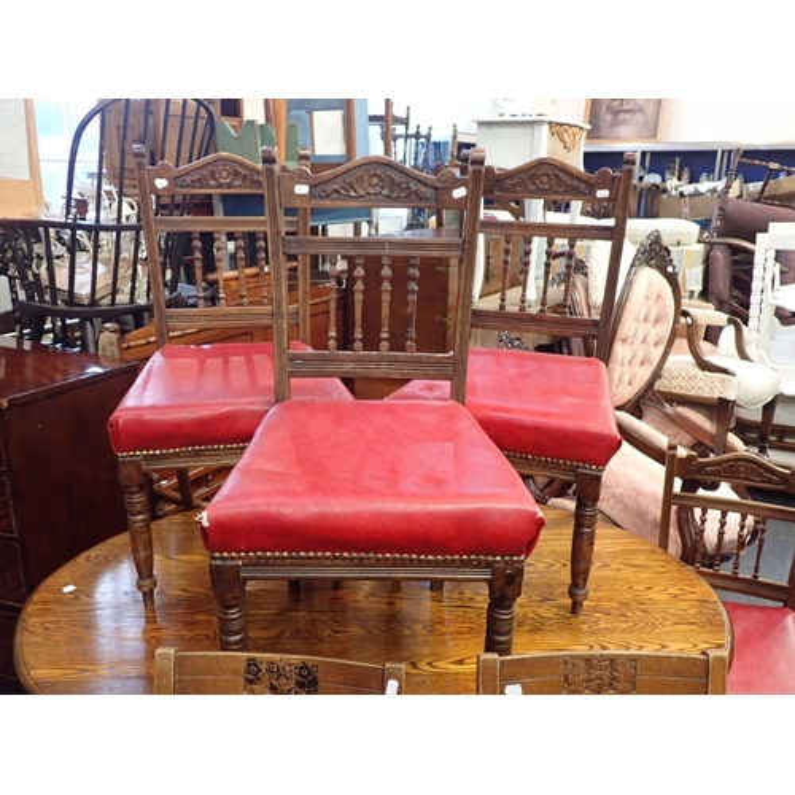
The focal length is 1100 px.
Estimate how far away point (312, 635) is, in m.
2.06
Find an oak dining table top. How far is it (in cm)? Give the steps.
Position in the image: (352, 616)
Endpoints: (21, 622), (721, 603)
Apparent span = √((721 − 21)² + (622 − 603)²) = 700 px
True span ≈ 134.5 cm
Depth = focal length × true span / apparent span = 1100 × 134.5 / 700 = 211.4 cm
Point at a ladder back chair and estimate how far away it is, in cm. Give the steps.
Position in the image: (371, 447)
Endpoints: (366, 576), (380, 156)
Apparent span = √((380 − 366)² + (576 − 156)²) = 420 px
True span ≈ 66.3 cm
Depth = focal length × true span / apparent span = 1100 × 66.3 / 420 = 173.6 cm
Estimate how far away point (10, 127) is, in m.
3.12
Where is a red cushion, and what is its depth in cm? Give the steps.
Position in the image: (372, 484)
Endpoints: (226, 484), (525, 487)
Apparent span = √((525 − 226)² + (487 − 484)²) = 299 px
True span ≈ 46.3 cm
Depth = focal length × true span / apparent span = 1100 × 46.3 / 299 = 170.3 cm
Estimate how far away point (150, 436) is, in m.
2.01
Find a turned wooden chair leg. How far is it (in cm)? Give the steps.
Position in the image: (584, 536)
Endpoints: (576, 614), (590, 471)
Apparent span = √((590 − 576)² + (614 − 471)²) = 144 px
True span ≈ 27.0 cm
Depth = focal length × true span / apparent span = 1100 × 27.0 / 144 = 206.2 cm
